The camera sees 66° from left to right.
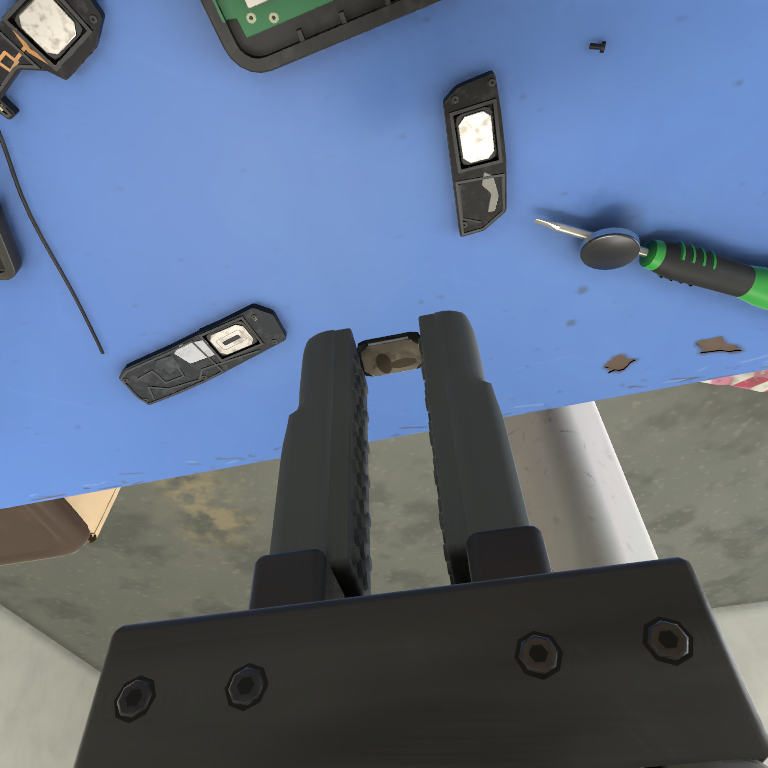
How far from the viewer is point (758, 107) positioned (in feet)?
0.568

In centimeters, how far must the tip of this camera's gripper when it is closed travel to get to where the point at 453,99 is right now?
8.2

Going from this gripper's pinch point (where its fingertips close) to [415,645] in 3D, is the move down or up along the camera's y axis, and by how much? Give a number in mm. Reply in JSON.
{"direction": "down", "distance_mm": 36}

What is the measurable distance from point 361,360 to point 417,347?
0.041ft

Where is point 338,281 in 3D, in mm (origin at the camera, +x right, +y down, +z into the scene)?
(-16, -36, 210)

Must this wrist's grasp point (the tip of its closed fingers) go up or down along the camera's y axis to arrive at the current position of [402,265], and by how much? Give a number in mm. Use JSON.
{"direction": "up", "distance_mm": 34}

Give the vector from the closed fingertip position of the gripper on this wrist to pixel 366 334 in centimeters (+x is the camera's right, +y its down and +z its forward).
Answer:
(-0.8, -1.1, 9.6)

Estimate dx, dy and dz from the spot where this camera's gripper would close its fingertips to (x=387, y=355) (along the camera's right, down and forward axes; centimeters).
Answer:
(-0.1, 0.1, -0.3)

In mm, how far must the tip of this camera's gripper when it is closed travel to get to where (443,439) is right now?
37

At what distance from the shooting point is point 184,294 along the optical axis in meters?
0.211

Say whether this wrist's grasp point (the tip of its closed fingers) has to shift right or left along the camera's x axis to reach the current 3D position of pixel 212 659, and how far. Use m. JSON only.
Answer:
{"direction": "left", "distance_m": 0.021}

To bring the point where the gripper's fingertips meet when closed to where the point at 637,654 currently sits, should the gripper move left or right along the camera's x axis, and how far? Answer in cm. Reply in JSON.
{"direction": "right", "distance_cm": 2.4}

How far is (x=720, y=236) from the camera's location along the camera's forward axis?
0.202m

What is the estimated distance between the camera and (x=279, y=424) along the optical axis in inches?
10.21

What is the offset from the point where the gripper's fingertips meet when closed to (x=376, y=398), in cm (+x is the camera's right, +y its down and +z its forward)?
(-0.5, 1.4, 12.0)

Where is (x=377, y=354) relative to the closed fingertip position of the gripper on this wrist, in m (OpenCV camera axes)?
(-0.003, 0.001, -0.003)

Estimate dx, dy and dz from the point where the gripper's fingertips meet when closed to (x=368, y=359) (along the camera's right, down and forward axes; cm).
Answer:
(-0.5, 0.2, -0.2)

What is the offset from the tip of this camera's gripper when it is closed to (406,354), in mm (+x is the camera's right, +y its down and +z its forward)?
(3, 1, -3)
